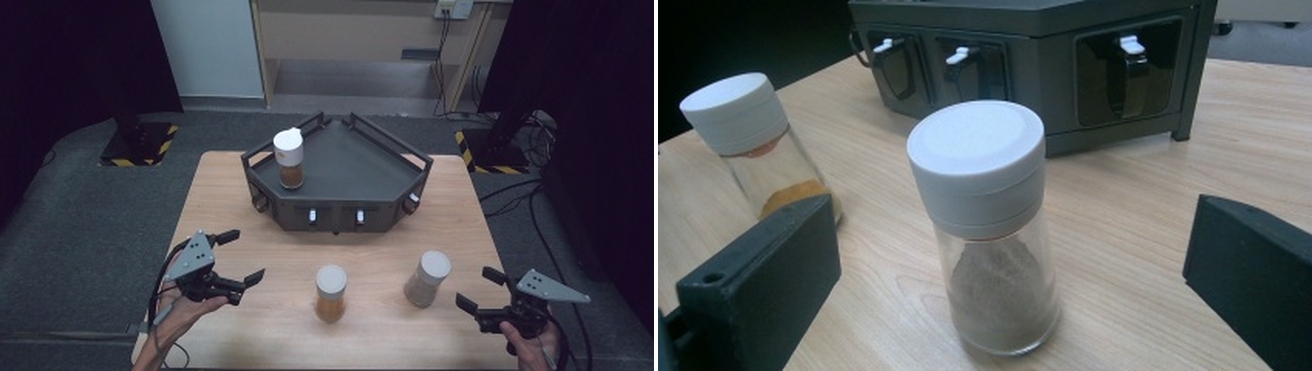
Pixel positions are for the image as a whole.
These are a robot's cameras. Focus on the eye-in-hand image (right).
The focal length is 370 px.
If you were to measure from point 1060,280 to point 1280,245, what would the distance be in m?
0.201

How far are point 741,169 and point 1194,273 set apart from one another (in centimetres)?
29.5

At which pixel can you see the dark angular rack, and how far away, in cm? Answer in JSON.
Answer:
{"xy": [1060, 14], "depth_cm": 28.6}

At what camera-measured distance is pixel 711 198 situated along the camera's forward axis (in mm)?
422

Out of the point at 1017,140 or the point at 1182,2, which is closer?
the point at 1017,140

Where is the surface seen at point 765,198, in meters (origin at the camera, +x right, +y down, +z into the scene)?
(-0.175, 0.010, 0.287)

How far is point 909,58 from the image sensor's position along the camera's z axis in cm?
41.1

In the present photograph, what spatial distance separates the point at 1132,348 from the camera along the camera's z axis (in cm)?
22.0

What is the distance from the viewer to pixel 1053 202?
0.328 meters

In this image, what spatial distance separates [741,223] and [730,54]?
527 mm

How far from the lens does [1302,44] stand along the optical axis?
1885 millimetres

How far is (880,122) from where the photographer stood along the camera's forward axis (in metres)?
0.513

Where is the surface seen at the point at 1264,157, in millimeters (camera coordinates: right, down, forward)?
(251, -25, 332)

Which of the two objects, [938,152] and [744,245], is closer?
[744,245]

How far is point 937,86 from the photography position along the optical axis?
41.5 cm

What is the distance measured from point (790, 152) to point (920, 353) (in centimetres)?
17.9

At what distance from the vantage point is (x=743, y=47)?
0.739 m
